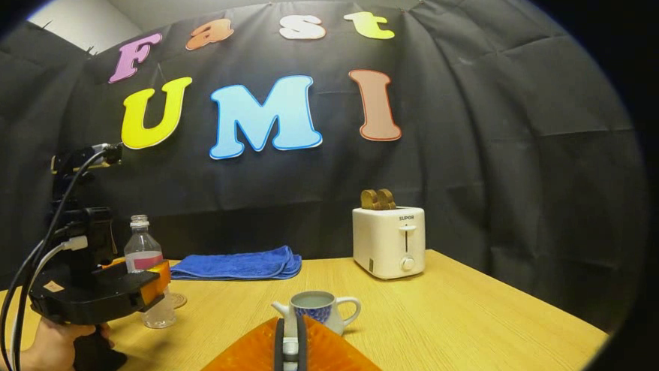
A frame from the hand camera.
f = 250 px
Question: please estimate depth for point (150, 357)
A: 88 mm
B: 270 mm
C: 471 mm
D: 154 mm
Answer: D

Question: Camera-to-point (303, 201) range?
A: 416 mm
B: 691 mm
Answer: B

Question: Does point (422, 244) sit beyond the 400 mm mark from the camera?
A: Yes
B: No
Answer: A

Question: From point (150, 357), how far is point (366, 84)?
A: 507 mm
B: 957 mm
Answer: B

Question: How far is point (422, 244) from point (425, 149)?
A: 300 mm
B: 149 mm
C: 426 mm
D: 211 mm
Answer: C

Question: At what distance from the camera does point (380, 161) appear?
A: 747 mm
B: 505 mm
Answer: A

